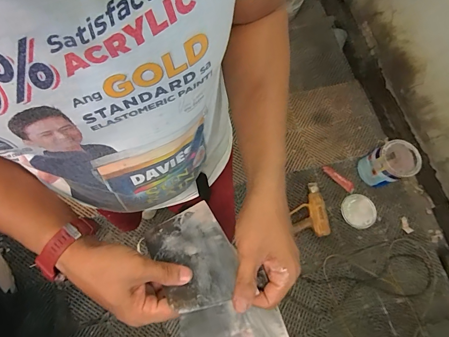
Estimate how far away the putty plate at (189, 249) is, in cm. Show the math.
Edge pixels: (172, 217), (220, 304)
Physical size: about 12.7 cm
Size in pixels = sqrt((220 - 172)^2 + (304 - 217)^2) = 99 px
Focal length: about 320 px
Distance = focal length * physical size / size in pixels = 320 * 12.7 / 99 = 41.1 cm
